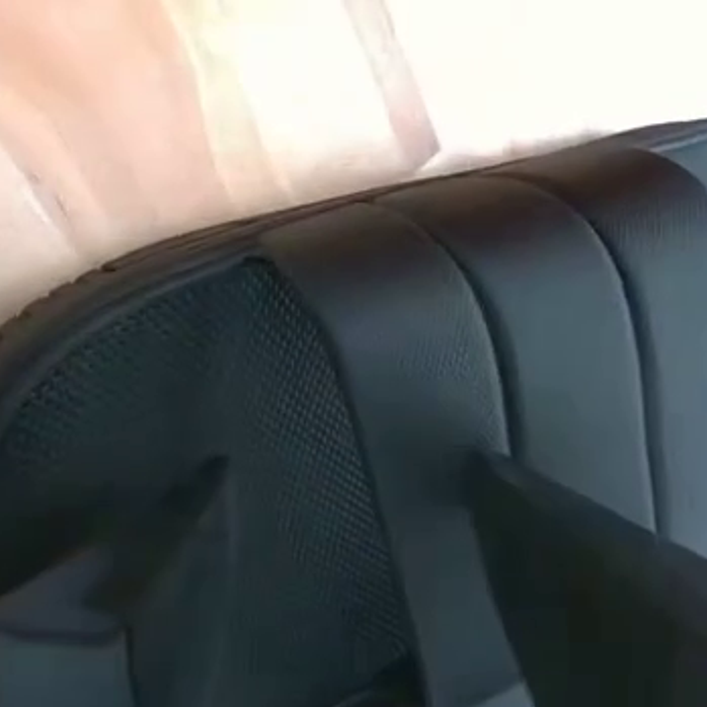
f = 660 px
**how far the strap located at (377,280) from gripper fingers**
roughly 32 millimeters

